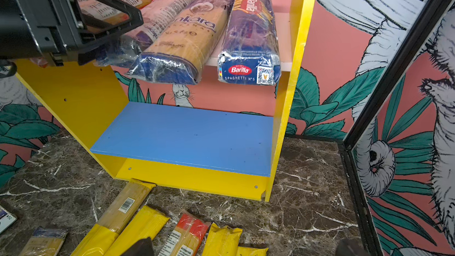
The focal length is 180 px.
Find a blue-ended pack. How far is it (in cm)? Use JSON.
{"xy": [249, 57], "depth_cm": 20.0}
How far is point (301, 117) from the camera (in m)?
0.71
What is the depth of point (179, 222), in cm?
50.1
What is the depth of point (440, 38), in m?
0.41
